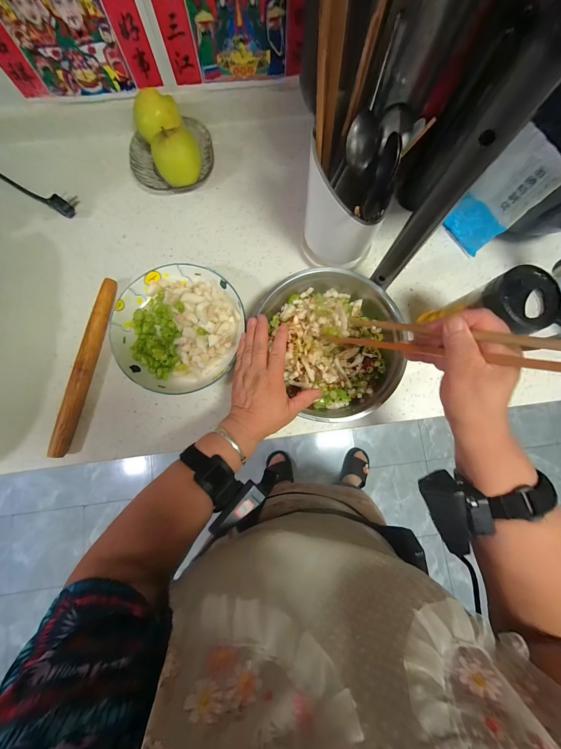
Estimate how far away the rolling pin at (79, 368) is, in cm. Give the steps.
Endpoints: (112, 279), (56, 458)
Actual size ~ 29.3 cm
Apparent size = sqrt((112 - 56)**2 + (458 - 279)**2) = 188 px
Focal length ~ 260 px
Distance = focal length * actual size / apparent size = 260 * 29.3 / 188 = 40.5 cm
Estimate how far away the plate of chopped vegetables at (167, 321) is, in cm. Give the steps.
Endpoints: (109, 329), (244, 329)
Actual size ~ 20.9 cm
Apparent size = 244 - 109 = 135 px
Distance = focal length * actual size / apparent size = 260 * 20.9 / 135 = 40.3 cm
